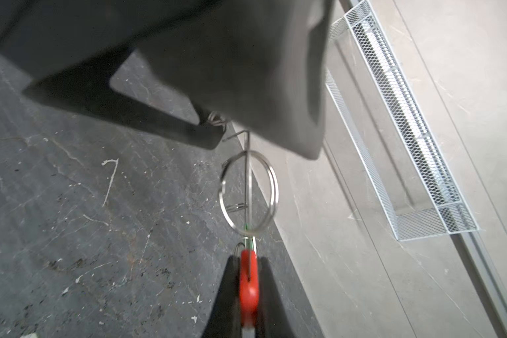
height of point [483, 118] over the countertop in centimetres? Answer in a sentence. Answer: It's 52.3 cm up.
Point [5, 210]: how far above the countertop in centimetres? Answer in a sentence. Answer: Its height is 0.0 cm.
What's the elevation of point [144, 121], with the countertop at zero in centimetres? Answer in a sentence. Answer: Its height is 24.8 cm.
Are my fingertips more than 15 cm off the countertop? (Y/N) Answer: Y
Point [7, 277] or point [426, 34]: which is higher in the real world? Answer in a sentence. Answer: Point [426, 34] is higher.
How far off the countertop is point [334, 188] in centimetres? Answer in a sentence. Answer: It's 19.0 cm up.
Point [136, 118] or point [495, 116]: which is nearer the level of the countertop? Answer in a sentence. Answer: Point [136, 118] is lower.
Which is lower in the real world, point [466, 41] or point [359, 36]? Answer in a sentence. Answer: It's point [359, 36].
